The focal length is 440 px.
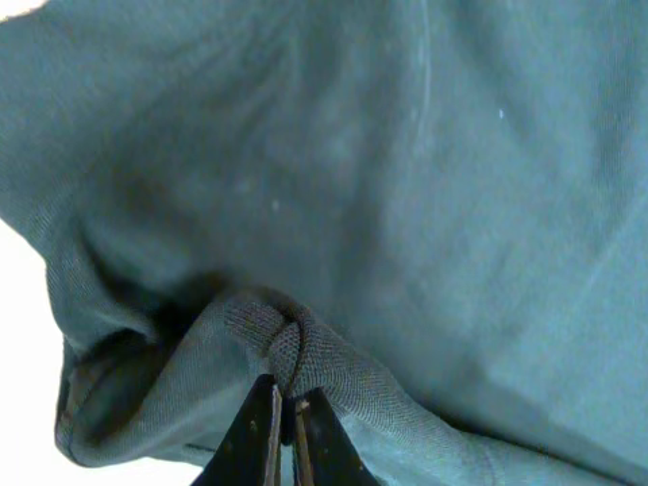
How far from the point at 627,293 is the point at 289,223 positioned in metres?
0.163

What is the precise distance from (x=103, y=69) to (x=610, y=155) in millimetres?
211

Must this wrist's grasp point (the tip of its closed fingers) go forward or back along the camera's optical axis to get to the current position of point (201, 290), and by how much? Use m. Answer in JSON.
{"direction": "forward", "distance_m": 0.086}

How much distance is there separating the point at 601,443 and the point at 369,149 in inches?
7.56

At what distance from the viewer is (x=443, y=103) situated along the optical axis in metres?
0.182

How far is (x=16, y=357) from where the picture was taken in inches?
7.09

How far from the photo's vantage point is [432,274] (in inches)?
7.74

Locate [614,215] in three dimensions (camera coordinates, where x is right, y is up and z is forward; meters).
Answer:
(0.128, 0.012, 0.203)

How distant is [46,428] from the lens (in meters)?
0.188

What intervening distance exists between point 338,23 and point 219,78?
2.00 inches

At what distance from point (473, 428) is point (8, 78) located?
24.9cm

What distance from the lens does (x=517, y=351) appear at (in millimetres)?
210

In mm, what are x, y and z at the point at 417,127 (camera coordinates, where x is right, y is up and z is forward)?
(38, 47, 182)

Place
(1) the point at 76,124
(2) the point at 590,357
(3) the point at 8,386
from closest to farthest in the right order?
(1) the point at 76,124, (3) the point at 8,386, (2) the point at 590,357

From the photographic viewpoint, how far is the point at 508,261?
0.659 feet

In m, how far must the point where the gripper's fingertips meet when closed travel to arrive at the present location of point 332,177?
0.107

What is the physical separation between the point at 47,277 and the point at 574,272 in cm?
22.8

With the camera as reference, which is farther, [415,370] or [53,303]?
[415,370]

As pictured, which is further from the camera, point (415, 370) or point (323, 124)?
point (415, 370)

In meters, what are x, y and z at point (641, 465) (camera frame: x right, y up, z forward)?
(0.165, -0.115, 0.239)

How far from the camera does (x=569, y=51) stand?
0.614ft

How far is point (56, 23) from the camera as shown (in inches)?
6.02

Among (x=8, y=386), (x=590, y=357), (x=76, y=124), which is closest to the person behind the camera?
(x=76, y=124)

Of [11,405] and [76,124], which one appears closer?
[76,124]

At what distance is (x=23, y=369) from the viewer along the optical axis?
0.182m

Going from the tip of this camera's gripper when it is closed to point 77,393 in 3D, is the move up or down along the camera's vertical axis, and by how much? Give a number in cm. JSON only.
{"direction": "down", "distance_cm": 3.2}

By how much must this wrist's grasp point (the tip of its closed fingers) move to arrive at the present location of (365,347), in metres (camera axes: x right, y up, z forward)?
(0.026, -0.013, 0.105)
